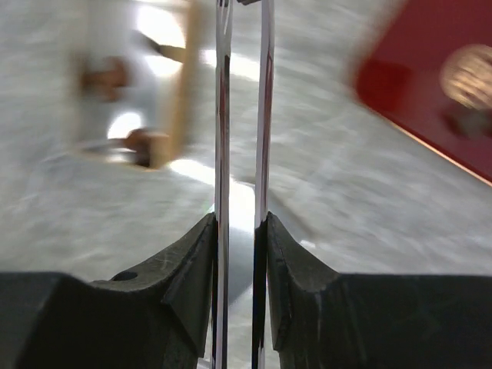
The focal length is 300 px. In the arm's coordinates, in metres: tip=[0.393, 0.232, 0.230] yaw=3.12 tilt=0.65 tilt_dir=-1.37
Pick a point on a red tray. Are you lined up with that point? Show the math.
Red tray: pixel (427, 68)
Where the gripper would land if lowered straight down: (279, 155)
Offset right in the image ~ 0.150 m
Offset up in the image ~ 0.094 m
Image right, in the arm's axes = (cos(yaw), sin(yaw)) = (cos(3.12), sin(3.12)) = (-1.000, 0.022)
Image up, in the arm's axes = (-sin(yaw), cos(yaw)) = (-0.022, -1.000)
Move = offset right * image right + offset up * image up = 0.150 * (-1.000, 0.022) + 0.094 * (-0.022, -1.000) = (-0.152, -0.091) m
New position = tip + move = (0.393, 0.232) + (-0.152, -0.091) = (0.241, 0.141) m
Distance to move = sqrt((-0.152)**2 + (-0.091)**2) = 0.177 m
Lined up (within 0.02 m)? 0.177 >= 0.02, so no
